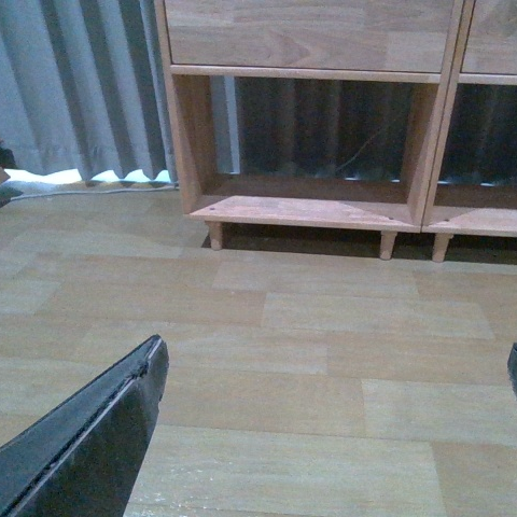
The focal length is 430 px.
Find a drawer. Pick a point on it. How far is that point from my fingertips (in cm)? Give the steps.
Where the fingertips would meet: pixel (336, 355), depth ≈ 10.2 cm
Drawer: pixel (338, 35), depth ≈ 82.2 cm
Ahead = object depth − fingertip depth = 82.2 − 10.2 = 72.0 cm
Right of the fingertips ≈ 6.8 cm
Down from the fingertips ≈ -46.3 cm
Distance = √(ahead² + right² + down²) = √(72.0² + 6.8² + (-46.3)²) = 85.9 cm
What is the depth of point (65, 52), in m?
1.220
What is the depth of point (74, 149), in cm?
135.4
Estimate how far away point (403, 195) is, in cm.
121.9
